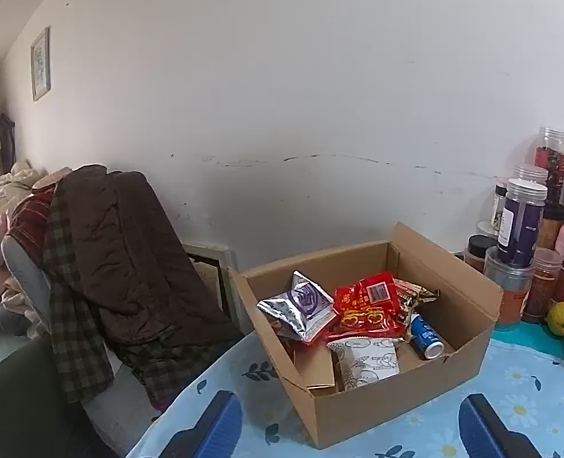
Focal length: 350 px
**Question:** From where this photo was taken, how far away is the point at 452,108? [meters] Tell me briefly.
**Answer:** The point at 452,108 sits 0.575 m from the camera.

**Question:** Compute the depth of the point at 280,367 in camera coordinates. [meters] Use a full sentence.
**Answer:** In this image, the depth of the point at 280,367 is roughly 0.281 m.

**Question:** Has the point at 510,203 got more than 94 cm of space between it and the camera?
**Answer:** nope

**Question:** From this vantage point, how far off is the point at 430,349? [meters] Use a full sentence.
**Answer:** Looking through the camera, the point at 430,349 is about 0.392 m away.

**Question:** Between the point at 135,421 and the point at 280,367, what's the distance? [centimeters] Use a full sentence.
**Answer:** The actual distance between the point at 135,421 and the point at 280,367 is close to 58.9 cm.

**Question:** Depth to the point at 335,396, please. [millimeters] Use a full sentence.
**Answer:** From the lens, the point at 335,396 is about 276 mm away.

